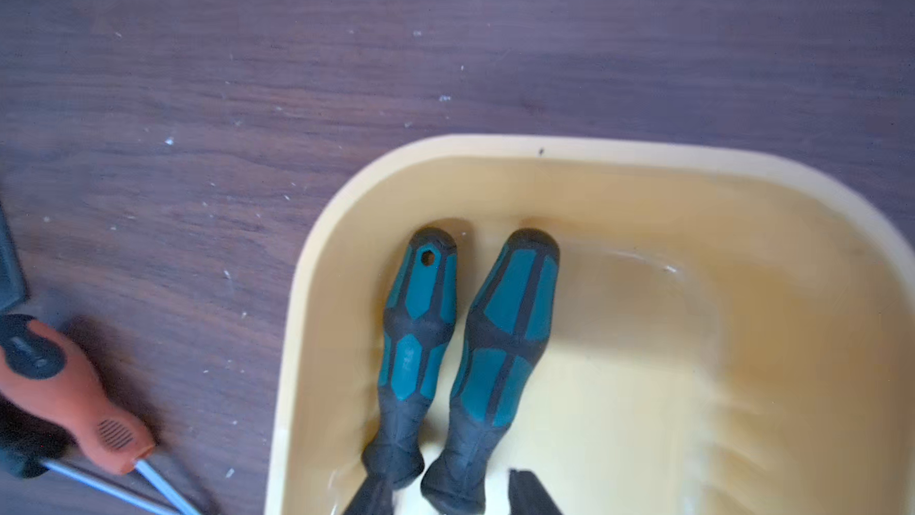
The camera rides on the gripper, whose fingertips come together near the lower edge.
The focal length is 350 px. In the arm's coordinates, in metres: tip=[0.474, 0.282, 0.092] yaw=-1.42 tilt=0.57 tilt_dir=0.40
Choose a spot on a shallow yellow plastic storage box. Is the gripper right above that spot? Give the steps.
Shallow yellow plastic storage box: at (710, 432)
Spot straight below the gripper: (464, 451)
Error right in the image ≈ 0.096 m
Error up in the image ≈ 0.006 m
Image right, in the arm's axes = (cos(yaw), sin(yaw)) = (cos(-1.42), sin(-1.42)) = (0.150, -0.989)
Image up, in the arm's axes = (-sin(yaw), cos(yaw)) = (0.989, 0.150)
Move = error right × image right + error up × image up = 0.096 × (0.150, -0.989) + 0.006 × (0.989, 0.150) = (0.020, -0.094) m
Target = tip + move = (0.474, 0.282) + (0.020, -0.094) = (0.494, 0.188) m
Distance to move = √(0.020² + (-0.094)²) = 0.096 m
Lined up (within 0.02 m)? 0.096 ≥ 0.02, so no
